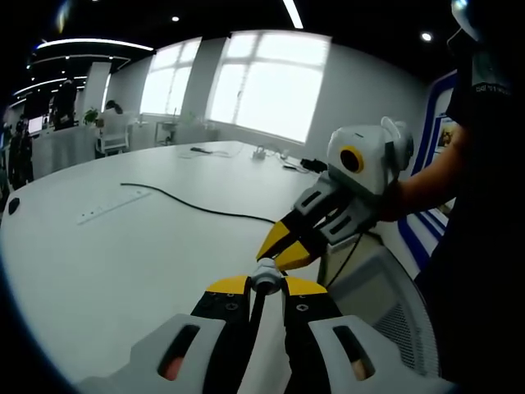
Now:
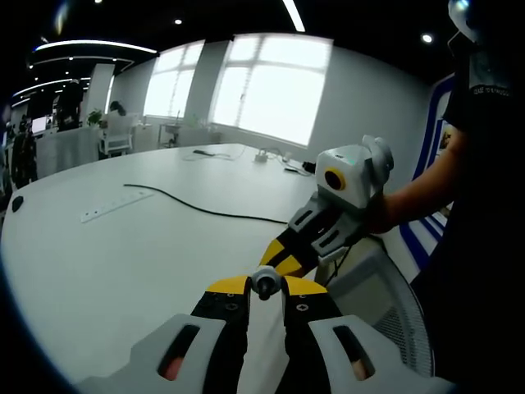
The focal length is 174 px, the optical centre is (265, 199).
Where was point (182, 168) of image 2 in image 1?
[179, 166]
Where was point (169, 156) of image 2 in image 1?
[166, 154]
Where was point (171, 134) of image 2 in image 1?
[167, 131]
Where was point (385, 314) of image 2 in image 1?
[389, 314]
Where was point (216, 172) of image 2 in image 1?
[214, 170]
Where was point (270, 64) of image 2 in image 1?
[267, 61]
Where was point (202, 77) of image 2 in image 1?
[199, 74]
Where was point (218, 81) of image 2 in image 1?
[215, 78]
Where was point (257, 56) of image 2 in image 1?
[254, 53]
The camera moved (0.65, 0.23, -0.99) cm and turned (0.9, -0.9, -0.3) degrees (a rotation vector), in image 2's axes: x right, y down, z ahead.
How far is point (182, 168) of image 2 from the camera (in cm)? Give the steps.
Match in image 1: (179, 166)
Lens distortion: too large to triangulate
Depth by eye ≈ 82.8 cm
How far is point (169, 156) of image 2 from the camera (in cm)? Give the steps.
Match in image 1: (166, 154)
Lens distortion: too large to triangulate
Depth by eye ≈ 97.9 cm
